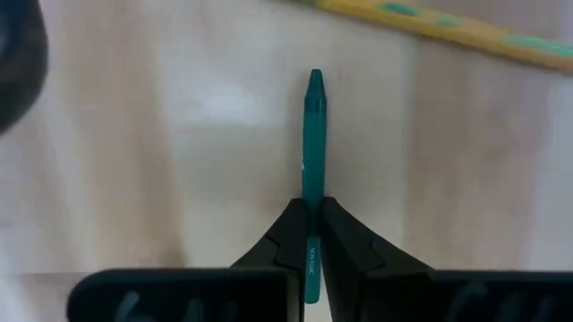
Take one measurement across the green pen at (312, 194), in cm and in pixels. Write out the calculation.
Actual size ≈ 8.7 cm
Edges: (309, 303), (316, 69)
Apparent size = √((316 − 309)² + (303 − 69)²) = 234 px
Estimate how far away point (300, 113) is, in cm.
10.0
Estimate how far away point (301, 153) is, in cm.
10.4
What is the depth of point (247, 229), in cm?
11.4
